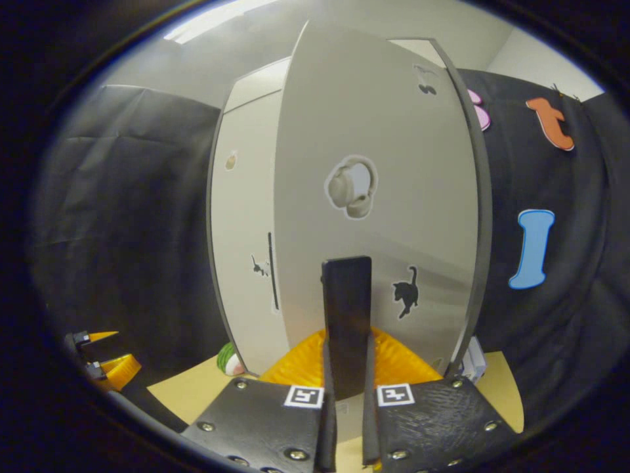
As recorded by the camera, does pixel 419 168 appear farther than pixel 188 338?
No

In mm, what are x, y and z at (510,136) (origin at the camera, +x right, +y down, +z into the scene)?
(540, -346, 337)

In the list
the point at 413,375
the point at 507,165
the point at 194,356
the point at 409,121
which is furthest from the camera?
the point at 194,356

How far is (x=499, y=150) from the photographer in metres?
0.374

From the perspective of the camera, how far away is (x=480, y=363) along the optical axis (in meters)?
0.277

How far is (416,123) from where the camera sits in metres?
0.142

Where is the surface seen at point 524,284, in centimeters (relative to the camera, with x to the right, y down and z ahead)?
(63.1, 16.9, 38.6)

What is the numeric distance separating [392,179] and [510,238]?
0.559m

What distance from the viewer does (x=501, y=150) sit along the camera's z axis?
0.372 metres

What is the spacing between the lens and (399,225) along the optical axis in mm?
149

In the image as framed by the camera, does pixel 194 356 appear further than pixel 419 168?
Yes

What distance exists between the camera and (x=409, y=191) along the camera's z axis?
0.484 feet

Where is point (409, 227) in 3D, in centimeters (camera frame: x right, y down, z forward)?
(7.2, -0.8, 14.9)

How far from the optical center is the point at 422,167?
14.5 cm

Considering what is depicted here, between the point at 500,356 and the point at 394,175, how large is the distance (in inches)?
35.70

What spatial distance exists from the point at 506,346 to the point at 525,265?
0.390 metres

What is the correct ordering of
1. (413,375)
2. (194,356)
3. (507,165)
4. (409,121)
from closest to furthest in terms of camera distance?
(413,375), (409,121), (507,165), (194,356)

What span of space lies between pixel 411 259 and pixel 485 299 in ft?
1.960

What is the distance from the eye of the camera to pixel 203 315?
0.797 metres

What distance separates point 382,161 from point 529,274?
65.6 cm

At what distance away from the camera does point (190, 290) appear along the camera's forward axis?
77.4 centimetres

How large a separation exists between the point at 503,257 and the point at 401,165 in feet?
1.867

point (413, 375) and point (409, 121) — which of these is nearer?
point (413, 375)
